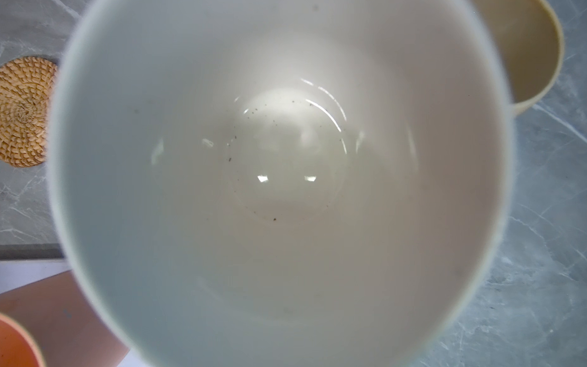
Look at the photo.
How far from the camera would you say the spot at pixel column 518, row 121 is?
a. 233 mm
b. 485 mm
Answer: a
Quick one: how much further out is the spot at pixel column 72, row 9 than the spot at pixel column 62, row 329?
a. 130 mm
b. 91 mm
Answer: b
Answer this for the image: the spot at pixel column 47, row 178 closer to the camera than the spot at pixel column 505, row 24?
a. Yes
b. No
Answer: b
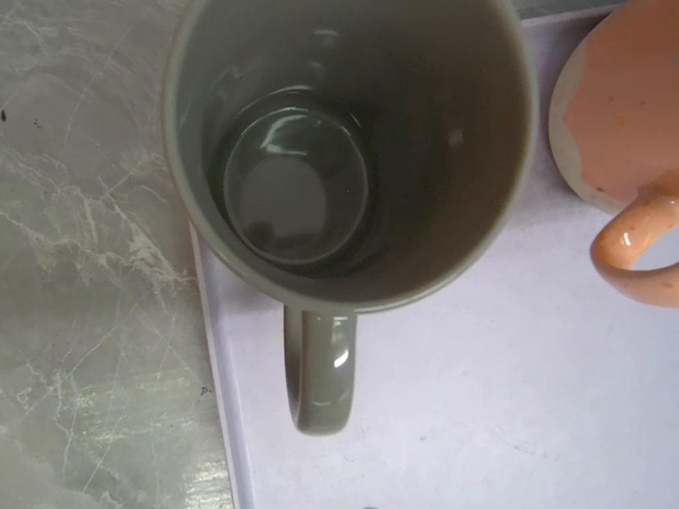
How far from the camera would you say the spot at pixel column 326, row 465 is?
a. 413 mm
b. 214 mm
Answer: b
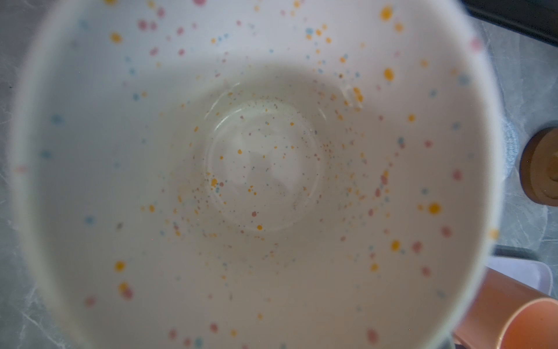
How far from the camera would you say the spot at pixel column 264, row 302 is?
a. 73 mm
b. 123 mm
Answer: a
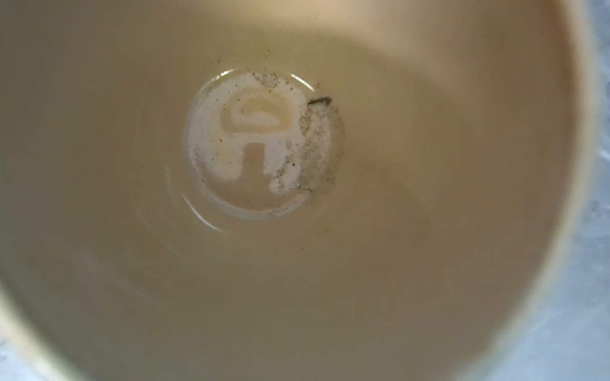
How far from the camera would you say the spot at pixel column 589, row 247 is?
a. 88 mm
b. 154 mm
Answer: b
